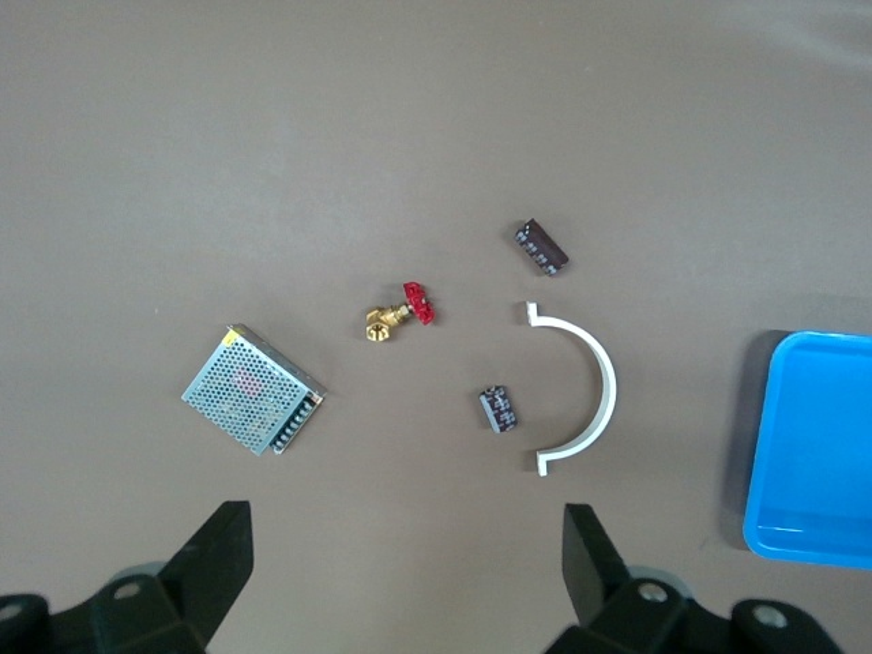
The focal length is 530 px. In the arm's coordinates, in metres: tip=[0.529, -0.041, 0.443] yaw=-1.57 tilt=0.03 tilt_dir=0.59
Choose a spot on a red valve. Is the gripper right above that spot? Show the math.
Red valve: pixel (423, 307)
Where the gripper would land: (438, 361)
Offset right in the image ≈ -0.014 m
Offset up in the image ≈ 0.064 m
Image right, in the arm's axes = (cos(yaw), sin(yaw)) = (cos(-1.57), sin(-1.57)) = (0.001, -1.000)
Image up, in the arm's axes = (-sin(yaw), cos(yaw)) = (1.000, 0.001)
Move = offset right * image right + offset up * image up = -0.014 * (0.001, -1.000) + 0.064 * (1.000, 0.001) = (0.064, 0.014) m
Goal = tip + move = (0.529, -0.041) + (0.064, 0.014) = (0.593, -0.027) m
Length of the move = sqrt(0.064^2 + 0.014^2) = 0.066 m
Lined up (within 0.02 m)? 0.066 >= 0.02, so no
